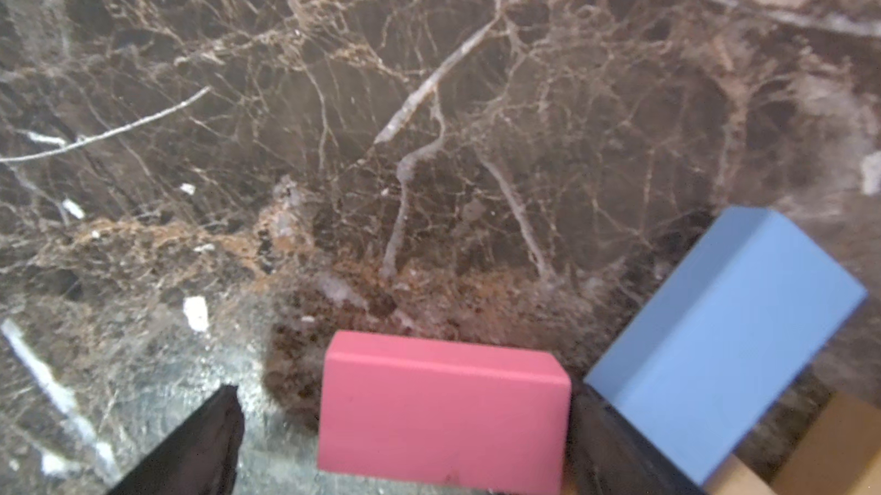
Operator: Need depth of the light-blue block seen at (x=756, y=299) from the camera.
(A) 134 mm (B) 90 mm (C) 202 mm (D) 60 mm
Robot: (B) 90 mm
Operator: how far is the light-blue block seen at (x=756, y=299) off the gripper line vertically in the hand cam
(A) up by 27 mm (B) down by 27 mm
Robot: (A) up by 27 mm
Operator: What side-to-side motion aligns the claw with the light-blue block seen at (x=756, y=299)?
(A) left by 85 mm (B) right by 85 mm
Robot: (B) right by 85 mm
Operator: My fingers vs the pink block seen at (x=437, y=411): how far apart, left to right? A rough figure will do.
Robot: Right by 8 mm.
